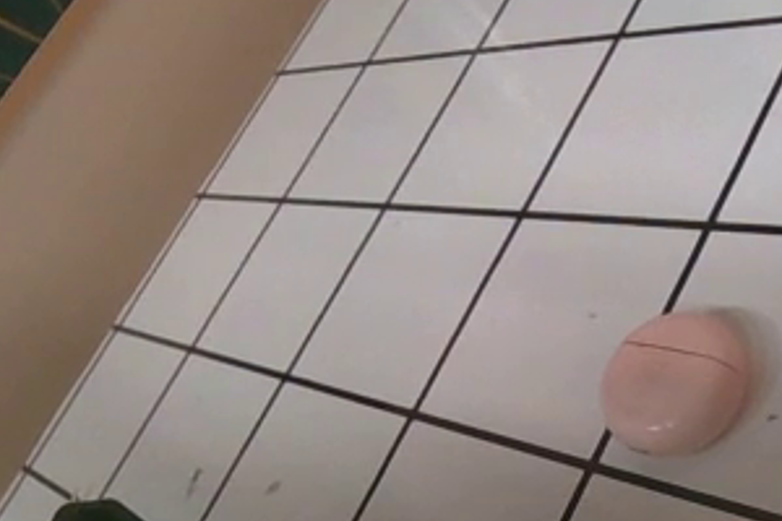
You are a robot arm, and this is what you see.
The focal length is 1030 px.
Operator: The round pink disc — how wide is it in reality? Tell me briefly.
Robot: Around 4.8 centimeters, I'd say.
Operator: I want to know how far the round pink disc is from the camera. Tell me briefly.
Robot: 32.4 centimeters from the camera.
